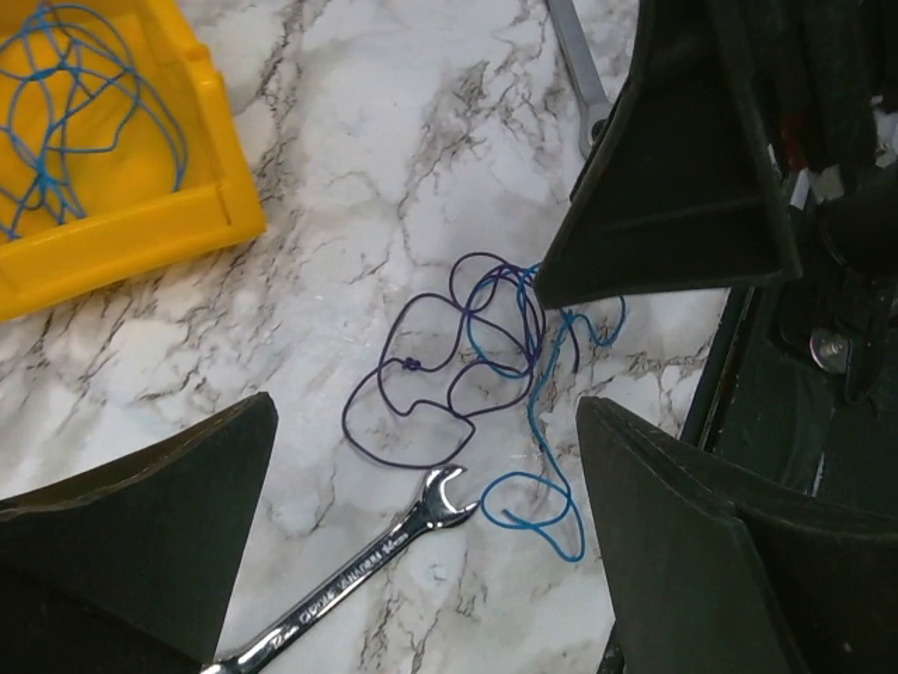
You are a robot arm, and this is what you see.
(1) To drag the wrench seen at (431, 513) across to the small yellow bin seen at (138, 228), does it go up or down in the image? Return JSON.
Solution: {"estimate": "up"}
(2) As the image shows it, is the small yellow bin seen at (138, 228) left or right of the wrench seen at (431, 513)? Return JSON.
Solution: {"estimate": "left"}
